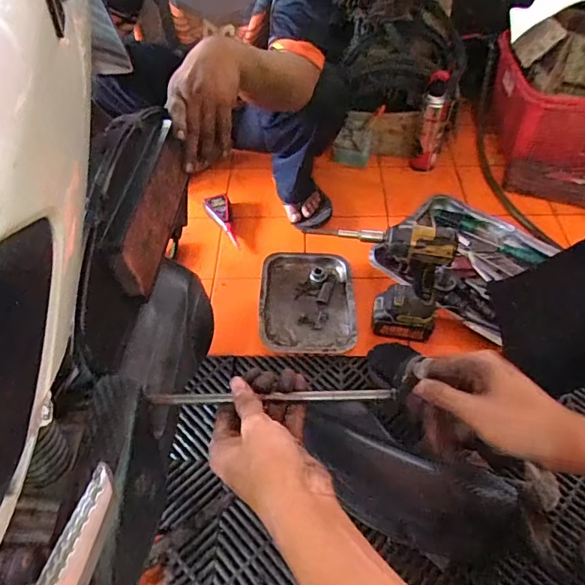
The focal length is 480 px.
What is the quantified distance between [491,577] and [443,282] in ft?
1.690

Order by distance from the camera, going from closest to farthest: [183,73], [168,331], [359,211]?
1. [168,331]
2. [183,73]
3. [359,211]

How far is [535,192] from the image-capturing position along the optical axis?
1214 mm

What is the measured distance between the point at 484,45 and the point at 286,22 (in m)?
0.878

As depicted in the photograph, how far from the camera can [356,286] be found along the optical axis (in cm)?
105.4

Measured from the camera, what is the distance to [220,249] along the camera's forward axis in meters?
1.112

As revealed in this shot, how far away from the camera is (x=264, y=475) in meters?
0.330

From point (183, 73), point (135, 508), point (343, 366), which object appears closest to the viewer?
point (135, 508)

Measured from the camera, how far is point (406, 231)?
779mm

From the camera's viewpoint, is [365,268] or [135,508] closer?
[135,508]

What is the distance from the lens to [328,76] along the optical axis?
1.136 m

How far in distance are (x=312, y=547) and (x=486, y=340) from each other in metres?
0.714

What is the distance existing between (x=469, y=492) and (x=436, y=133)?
85.0 cm

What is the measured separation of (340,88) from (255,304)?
568 mm

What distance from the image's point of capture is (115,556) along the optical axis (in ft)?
1.277

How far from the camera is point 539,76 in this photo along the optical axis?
1.148 m

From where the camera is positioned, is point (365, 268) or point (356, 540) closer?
point (356, 540)

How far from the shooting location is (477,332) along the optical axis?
924mm

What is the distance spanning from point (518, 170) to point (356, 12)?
0.570 m

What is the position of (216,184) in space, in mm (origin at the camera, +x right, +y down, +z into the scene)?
(-191, -272, 1213)

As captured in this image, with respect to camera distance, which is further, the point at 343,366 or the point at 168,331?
the point at 343,366

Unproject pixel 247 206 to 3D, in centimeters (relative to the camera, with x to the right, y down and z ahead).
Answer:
(-11.1, -21.4, 120.6)

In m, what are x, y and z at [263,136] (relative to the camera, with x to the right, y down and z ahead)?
(-0.058, -0.315, 0.979)
